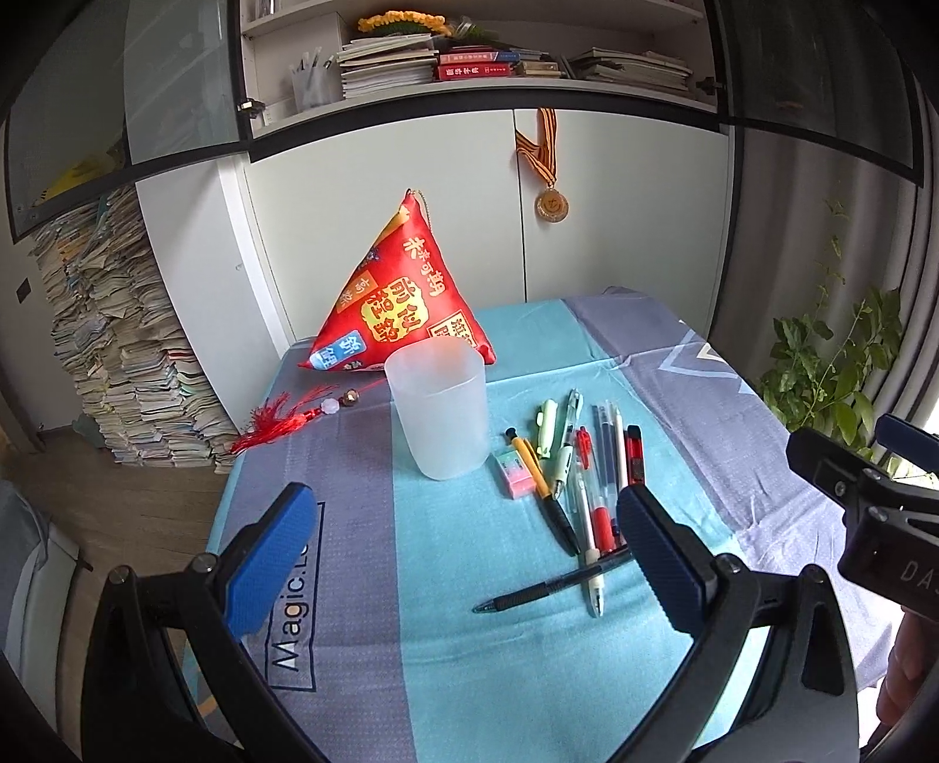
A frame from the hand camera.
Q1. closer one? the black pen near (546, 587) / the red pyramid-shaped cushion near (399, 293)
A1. It looks like the black pen is nearer.

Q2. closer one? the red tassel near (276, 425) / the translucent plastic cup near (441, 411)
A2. It looks like the translucent plastic cup is nearer.

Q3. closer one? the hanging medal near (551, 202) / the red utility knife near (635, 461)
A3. It looks like the red utility knife is nearer.

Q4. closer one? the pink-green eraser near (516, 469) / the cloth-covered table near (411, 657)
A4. It looks like the cloth-covered table is nearer.

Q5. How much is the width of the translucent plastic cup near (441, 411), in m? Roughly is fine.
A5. 0.07m wide.

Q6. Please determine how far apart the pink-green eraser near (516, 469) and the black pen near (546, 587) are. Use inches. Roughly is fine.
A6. The distance is about 4in.

